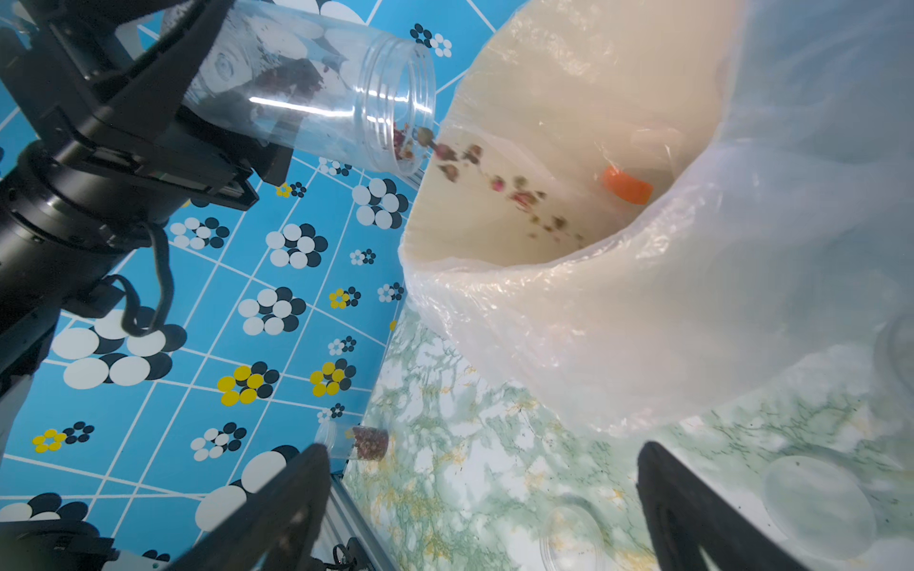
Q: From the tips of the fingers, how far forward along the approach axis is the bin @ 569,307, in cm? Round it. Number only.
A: 4
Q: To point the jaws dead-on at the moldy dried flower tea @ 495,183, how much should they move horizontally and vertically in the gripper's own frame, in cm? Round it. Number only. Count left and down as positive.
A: -2, -3
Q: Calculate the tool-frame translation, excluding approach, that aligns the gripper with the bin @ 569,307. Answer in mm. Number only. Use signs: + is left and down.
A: -35, -24
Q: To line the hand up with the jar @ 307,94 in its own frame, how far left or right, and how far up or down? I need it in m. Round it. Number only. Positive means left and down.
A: 0.09, -0.09
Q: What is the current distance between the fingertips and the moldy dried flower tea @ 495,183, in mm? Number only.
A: 225
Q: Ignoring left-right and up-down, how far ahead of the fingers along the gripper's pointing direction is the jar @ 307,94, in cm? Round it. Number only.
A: 13
